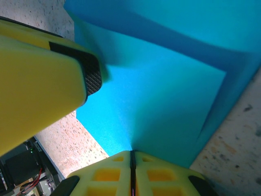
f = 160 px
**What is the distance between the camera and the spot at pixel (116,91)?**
3.4in from the camera.

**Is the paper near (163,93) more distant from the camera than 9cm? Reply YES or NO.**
NO

